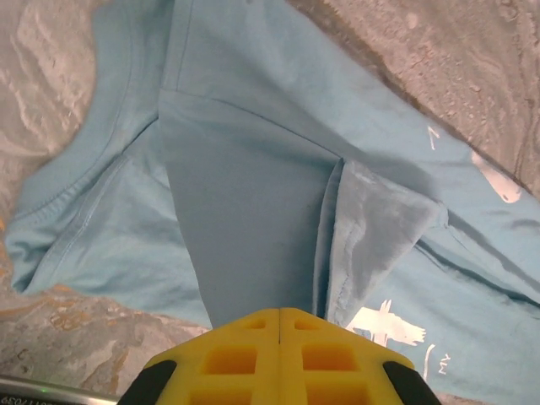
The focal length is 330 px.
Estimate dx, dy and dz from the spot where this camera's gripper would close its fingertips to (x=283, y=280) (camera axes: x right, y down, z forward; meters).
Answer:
(0.005, 0.023, 0.153)

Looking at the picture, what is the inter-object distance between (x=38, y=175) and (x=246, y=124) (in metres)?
0.135

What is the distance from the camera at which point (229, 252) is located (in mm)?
241

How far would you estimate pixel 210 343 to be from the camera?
70 mm

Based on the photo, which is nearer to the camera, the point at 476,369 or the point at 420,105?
the point at 420,105

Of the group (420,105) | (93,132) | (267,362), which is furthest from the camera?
(420,105)

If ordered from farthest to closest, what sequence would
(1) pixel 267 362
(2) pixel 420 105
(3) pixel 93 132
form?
(2) pixel 420 105 > (3) pixel 93 132 > (1) pixel 267 362

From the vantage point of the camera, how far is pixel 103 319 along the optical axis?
239 mm

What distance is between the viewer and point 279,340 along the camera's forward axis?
0.071 metres

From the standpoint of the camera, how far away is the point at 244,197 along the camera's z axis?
0.237 meters

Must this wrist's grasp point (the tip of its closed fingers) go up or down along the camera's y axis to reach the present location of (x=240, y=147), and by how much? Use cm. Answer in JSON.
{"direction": "up", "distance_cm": 7.4}

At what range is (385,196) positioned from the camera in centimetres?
26.0

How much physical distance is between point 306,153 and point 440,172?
0.129m

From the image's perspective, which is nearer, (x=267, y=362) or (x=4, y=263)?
(x=267, y=362)

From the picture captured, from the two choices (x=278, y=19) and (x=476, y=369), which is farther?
(x=476, y=369)

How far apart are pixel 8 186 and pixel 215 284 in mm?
144

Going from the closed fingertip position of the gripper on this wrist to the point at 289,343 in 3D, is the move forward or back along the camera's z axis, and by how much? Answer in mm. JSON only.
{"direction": "back", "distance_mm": 23}

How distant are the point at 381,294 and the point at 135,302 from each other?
214 mm

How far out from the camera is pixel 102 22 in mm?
191

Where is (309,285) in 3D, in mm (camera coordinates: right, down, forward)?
(26, 62, 250)

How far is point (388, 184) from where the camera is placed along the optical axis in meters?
0.263

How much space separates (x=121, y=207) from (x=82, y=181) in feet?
0.092

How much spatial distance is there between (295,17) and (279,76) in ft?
0.126

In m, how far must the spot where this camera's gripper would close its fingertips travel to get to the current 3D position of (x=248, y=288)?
0.152

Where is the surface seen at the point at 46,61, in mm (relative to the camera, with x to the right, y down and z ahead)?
(-131, -82, 188)

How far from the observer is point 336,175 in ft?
0.834

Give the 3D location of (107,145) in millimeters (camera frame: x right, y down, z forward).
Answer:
(-106, -37, 209)
